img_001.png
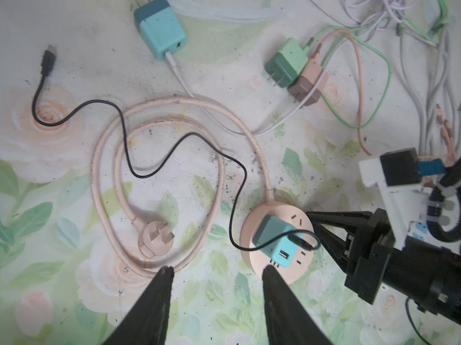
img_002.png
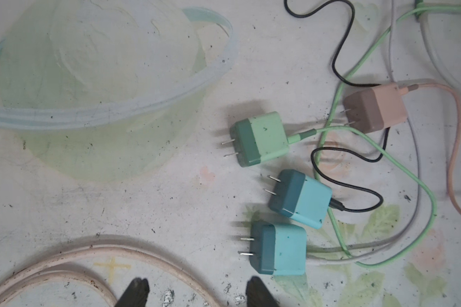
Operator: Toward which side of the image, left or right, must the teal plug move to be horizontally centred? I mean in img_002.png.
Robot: left
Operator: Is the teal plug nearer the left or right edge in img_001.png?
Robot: left
